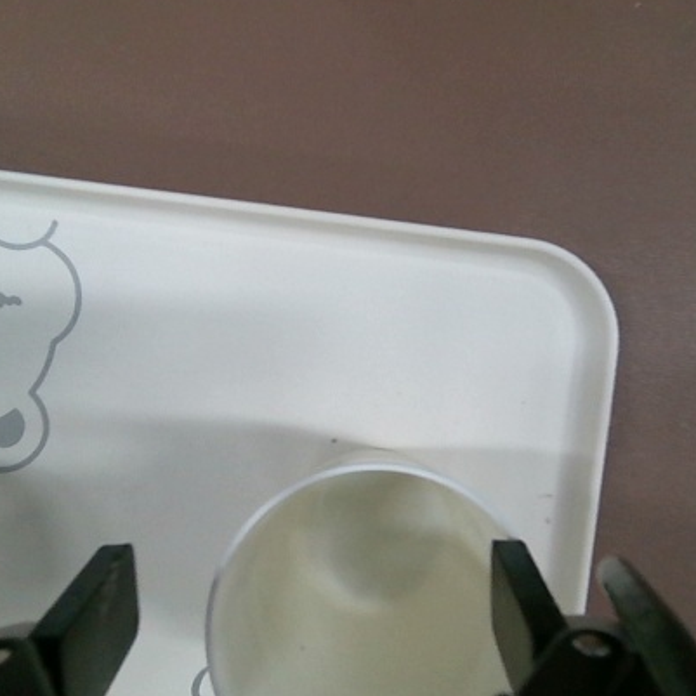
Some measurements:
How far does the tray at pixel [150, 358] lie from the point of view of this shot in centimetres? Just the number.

23.4

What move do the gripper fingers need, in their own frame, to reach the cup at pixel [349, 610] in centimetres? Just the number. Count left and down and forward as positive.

-0.9, 3.9, 4.3

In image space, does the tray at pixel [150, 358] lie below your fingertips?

no

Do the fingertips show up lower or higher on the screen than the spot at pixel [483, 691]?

higher

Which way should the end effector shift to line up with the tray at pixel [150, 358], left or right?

left

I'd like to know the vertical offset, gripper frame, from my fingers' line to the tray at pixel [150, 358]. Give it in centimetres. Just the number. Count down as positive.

-3.6

